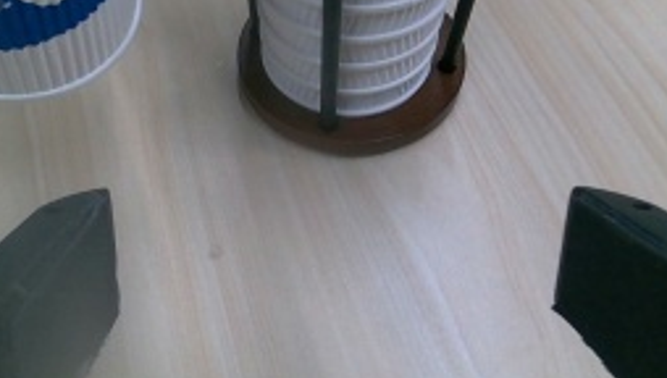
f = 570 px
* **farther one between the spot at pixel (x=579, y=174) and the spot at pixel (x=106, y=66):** The spot at pixel (x=579, y=174).
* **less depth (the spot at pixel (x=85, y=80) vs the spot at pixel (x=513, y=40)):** The spot at pixel (x=85, y=80).
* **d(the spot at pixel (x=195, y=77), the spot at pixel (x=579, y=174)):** 7.1 inches.
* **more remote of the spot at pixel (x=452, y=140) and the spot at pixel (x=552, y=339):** The spot at pixel (x=452, y=140).
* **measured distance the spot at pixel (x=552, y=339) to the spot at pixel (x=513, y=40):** 5.8 inches.
